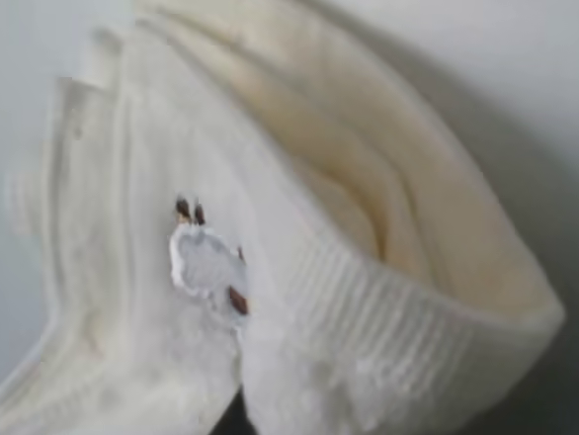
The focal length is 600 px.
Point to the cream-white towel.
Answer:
(303, 279)

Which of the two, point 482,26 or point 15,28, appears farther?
point 15,28

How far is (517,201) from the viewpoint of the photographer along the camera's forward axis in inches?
3.59

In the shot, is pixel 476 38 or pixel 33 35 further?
pixel 33 35

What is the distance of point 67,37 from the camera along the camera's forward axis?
0.16 m

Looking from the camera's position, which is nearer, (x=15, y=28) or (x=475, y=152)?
(x=475, y=152)

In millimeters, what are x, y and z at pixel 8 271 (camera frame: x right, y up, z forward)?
(-115, -22, 250)

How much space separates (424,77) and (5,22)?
5.73 inches

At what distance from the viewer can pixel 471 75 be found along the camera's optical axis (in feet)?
0.29

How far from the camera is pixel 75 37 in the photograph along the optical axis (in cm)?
16.2

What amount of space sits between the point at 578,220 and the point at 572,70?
0.83 inches

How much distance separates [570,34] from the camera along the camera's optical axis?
0.08 metres

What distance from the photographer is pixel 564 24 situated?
7.9 centimetres

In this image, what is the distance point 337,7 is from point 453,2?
0.068ft

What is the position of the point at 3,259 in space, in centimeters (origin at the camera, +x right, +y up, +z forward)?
(-11.7, -1.7, 24.9)

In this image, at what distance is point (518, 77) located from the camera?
86 millimetres

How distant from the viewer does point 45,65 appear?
177 millimetres
